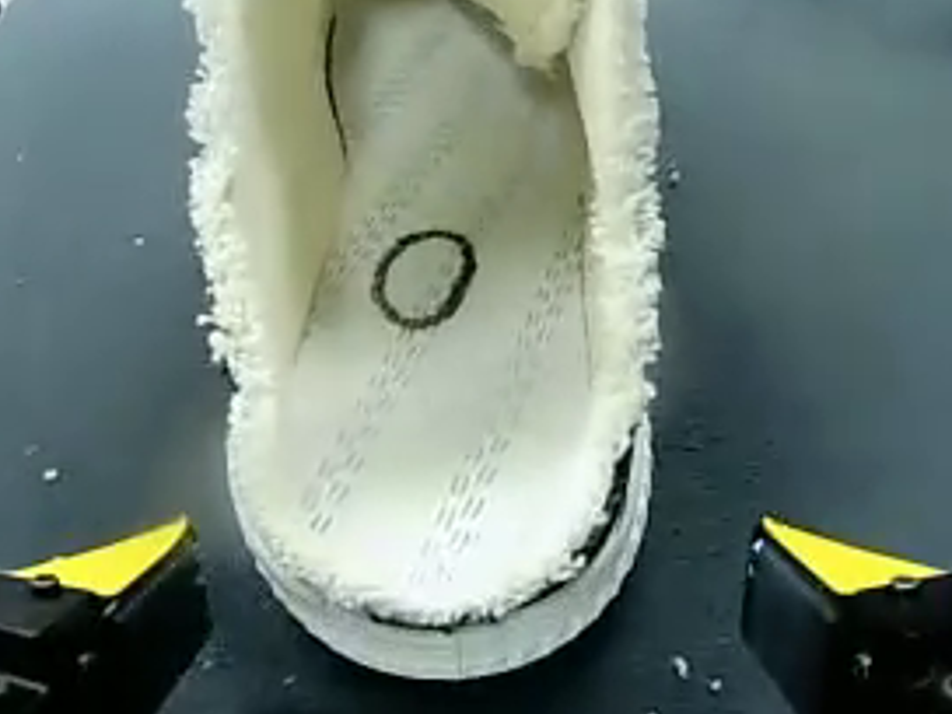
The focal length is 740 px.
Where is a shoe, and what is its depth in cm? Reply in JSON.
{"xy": [414, 148], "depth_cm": 20.6}
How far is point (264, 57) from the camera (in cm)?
13.5
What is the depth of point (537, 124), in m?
0.21
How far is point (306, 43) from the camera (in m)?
0.18
